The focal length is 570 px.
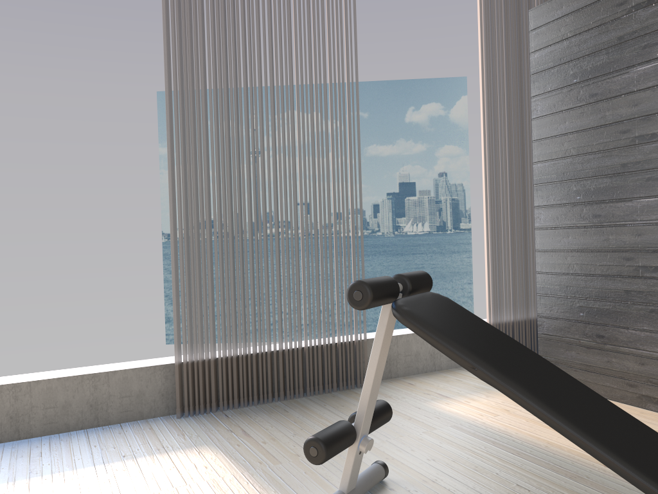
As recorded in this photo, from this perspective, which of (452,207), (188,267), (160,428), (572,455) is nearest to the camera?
(572,455)

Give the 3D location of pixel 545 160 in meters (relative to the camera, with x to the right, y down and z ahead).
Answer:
(1.22, -0.49, 3.21)

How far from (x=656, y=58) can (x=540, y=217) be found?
0.99 m

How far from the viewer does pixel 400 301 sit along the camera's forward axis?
61.7 inches

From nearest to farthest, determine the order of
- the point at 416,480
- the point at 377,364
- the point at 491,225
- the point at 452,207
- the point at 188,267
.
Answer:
1. the point at 377,364
2. the point at 416,480
3. the point at 188,267
4. the point at 491,225
5. the point at 452,207

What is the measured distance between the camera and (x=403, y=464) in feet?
7.10

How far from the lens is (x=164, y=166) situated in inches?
1301

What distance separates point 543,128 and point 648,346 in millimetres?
1284

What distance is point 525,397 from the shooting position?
1.35m

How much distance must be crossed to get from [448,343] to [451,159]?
31.9m

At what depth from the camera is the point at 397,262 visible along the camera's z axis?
32.4 metres

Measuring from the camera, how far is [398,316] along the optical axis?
1.53m

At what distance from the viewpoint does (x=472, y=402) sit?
9.64ft

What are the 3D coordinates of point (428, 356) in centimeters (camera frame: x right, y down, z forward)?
(63, 69, 361)

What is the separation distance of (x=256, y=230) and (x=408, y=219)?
29769 millimetres

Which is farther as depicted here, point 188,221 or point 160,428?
point 188,221

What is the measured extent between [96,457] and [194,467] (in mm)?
458

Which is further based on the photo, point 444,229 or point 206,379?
point 444,229

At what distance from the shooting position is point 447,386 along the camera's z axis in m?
3.27

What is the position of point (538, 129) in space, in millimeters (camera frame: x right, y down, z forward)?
(1193, -669, 3249)

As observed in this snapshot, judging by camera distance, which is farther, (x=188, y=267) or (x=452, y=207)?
(x=452, y=207)

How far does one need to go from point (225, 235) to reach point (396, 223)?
2979cm

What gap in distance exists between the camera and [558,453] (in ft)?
7.27
